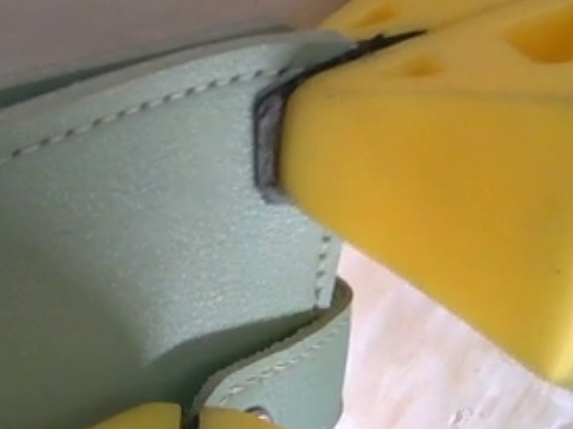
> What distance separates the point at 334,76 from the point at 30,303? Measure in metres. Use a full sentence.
The point at 334,76 and the point at 30,303 are 0.040 metres apart.
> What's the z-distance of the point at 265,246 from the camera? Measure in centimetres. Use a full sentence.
Along the camera's viewing axis, the point at 265,246 is 9.8 centimetres out.
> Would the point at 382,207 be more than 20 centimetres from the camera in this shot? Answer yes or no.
no
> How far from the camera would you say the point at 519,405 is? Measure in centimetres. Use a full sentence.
The estimated depth of the point at 519,405 from the camera is 25.5 centimetres.
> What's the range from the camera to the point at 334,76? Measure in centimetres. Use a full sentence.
Looking through the camera, the point at 334,76 is about 9.0 centimetres away.
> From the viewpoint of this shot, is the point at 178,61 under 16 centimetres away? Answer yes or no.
yes
